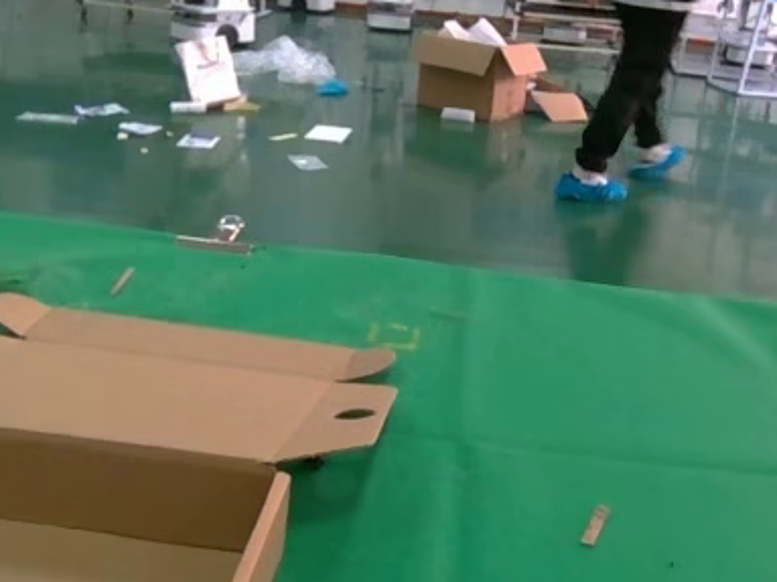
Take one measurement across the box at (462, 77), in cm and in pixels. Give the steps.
Real span ≈ 56.4 cm
Endpoints: (421, 73), (526, 85)
Span in the image = √((526 - 421)² + (85 - 73)²) = 106 px
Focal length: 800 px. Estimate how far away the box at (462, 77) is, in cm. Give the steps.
Distance from the camera = focal length × real span / span in the image = 800 × 56.4 / 106 = 425.7 cm
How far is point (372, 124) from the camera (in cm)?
400.2
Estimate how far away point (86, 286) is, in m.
0.645
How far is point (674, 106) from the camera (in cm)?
504.9
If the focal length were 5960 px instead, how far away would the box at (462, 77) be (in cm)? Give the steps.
Distance from the camera = focal length × real span / span in the image = 5960 × 56.4 / 106 = 3171.2 cm
